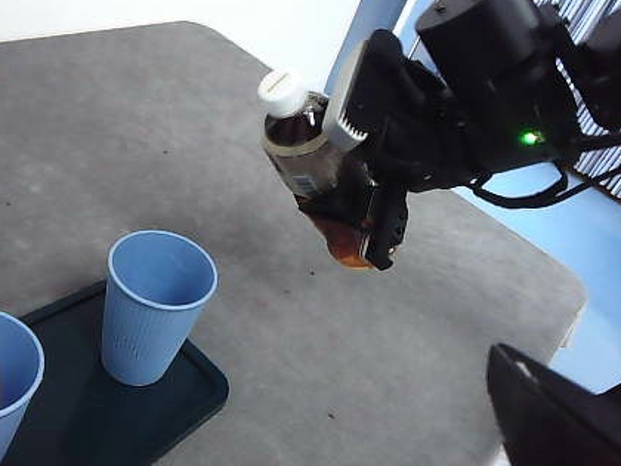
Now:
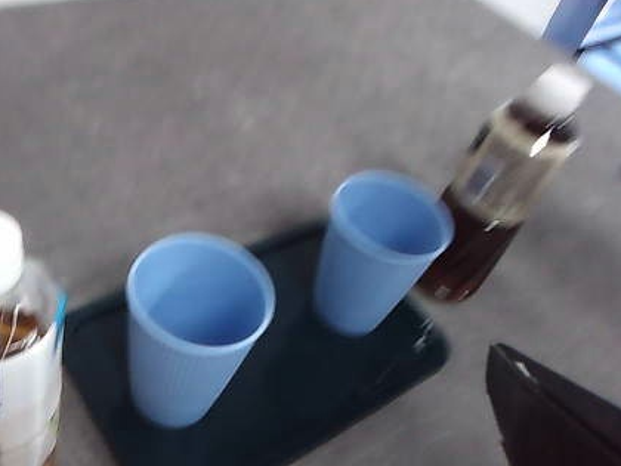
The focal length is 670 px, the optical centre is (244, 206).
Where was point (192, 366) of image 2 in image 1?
out of view
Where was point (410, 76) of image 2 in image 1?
[195, 133]
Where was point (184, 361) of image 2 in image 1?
out of view
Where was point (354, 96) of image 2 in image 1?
[142, 155]
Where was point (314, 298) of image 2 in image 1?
[101, 355]
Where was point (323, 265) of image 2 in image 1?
[105, 323]
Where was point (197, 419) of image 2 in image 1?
out of view
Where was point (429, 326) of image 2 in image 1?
[212, 368]
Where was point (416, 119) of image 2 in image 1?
[201, 174]
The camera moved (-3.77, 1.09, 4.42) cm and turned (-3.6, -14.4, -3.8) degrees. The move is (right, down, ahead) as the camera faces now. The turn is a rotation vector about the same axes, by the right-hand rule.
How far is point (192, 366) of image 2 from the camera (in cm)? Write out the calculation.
In image 1: out of view, so can't triangulate
Depth by eye ~ 37.1 cm
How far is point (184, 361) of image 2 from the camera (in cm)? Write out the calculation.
In image 1: out of view, so can't triangulate
Depth by eye ~ 36.9 cm
